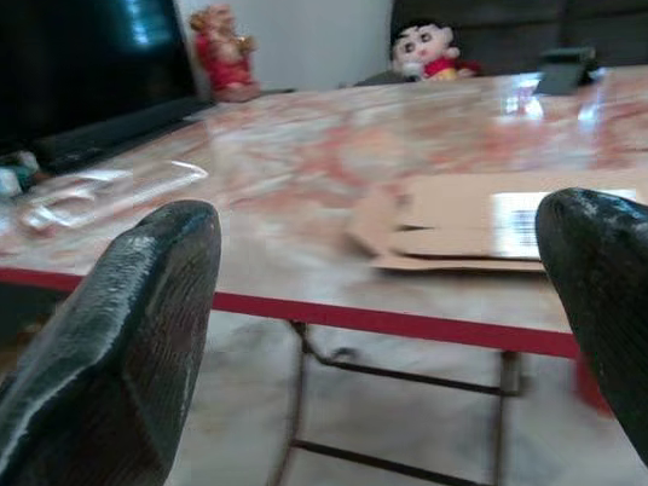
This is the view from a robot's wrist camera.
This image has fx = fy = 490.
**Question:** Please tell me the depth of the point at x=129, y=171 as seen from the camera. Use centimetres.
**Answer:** 69.3 cm

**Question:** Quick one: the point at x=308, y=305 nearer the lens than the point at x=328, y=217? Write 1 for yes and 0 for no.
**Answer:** 1

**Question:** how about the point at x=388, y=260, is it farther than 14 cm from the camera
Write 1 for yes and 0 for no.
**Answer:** 1

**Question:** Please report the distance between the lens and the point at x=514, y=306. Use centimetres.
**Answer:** 28.2 cm

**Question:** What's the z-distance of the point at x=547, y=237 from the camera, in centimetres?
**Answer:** 9.7 cm

